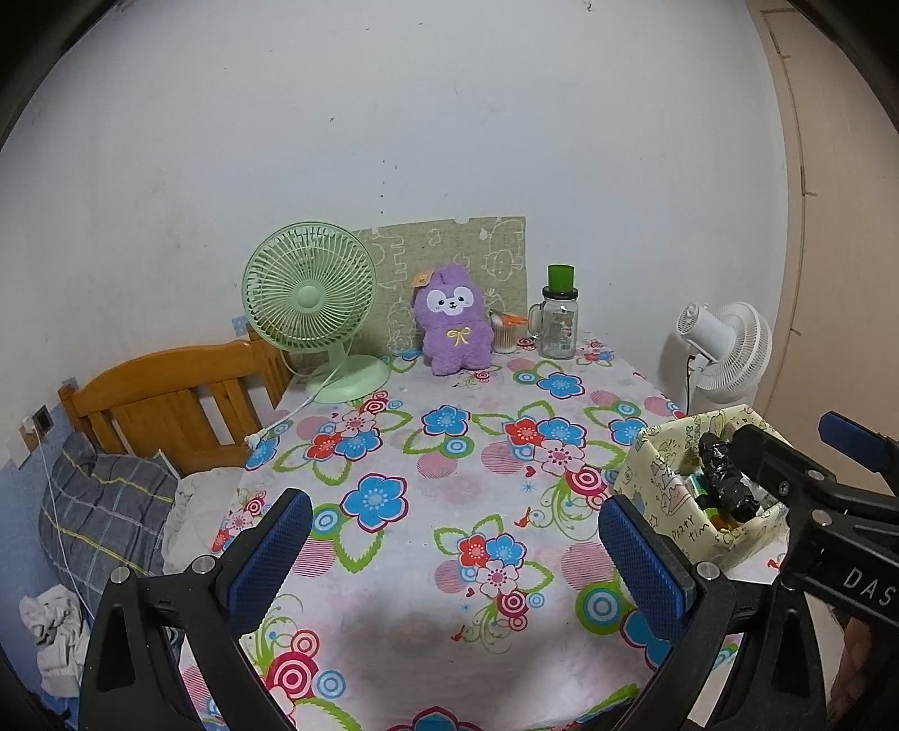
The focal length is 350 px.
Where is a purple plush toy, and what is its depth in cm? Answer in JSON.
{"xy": [448, 303], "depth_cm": 65.9}
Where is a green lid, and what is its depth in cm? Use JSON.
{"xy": [560, 273], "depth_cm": 61.6}
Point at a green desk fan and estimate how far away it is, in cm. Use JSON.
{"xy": [310, 283], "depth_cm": 46.6}
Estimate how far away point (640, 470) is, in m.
0.308
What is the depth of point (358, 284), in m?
0.504
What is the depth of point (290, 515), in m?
0.094
